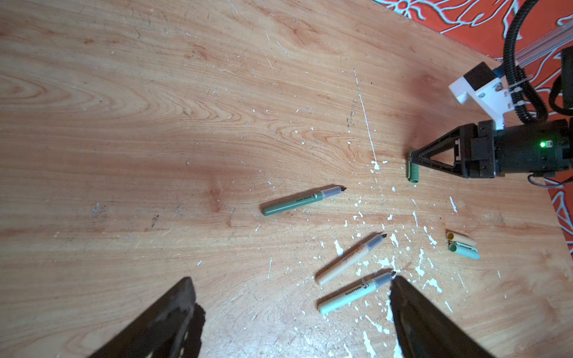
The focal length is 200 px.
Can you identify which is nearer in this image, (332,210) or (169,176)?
(169,176)

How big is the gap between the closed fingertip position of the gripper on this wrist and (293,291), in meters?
0.158

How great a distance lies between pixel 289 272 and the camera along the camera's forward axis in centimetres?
23.5

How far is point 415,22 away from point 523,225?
48.9 centimetres

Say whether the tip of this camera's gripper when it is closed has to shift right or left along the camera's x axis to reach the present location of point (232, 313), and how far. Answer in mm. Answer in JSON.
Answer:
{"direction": "left", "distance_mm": 59}

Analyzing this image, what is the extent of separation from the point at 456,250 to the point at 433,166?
0.137 meters

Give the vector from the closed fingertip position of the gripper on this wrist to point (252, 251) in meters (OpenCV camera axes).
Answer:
(-0.043, 0.033, 0.132)

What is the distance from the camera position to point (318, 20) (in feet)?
1.196

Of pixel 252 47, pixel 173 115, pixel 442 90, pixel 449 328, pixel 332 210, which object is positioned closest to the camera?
pixel 449 328

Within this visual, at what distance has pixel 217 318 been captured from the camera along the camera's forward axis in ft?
0.655

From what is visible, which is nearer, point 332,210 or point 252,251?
point 252,251

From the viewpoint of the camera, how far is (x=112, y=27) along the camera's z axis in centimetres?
23.5

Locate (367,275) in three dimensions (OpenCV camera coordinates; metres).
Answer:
(0.102, 0.130, 0.269)

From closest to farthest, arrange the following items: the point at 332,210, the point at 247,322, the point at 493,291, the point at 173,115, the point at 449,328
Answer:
the point at 449,328 → the point at 247,322 → the point at 173,115 → the point at 332,210 → the point at 493,291

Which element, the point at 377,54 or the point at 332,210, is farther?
the point at 377,54

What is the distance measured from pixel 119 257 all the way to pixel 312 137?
25.1 cm

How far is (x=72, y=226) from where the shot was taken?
0.180 meters

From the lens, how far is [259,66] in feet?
0.965

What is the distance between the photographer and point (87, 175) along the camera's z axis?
0.193 meters

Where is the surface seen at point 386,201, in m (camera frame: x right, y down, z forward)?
(0.149, 0.042, 0.313)

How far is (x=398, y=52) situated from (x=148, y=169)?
49.6 cm

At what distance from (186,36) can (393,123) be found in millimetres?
350

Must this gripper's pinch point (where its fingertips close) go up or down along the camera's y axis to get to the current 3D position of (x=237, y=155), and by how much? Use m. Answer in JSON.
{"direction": "up", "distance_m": 0.070}

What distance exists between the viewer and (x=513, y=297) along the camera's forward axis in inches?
14.07

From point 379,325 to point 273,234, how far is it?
0.578 feet

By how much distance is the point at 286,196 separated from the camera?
0.258m

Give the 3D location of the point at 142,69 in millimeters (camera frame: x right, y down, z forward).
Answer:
(-174, -112, 235)
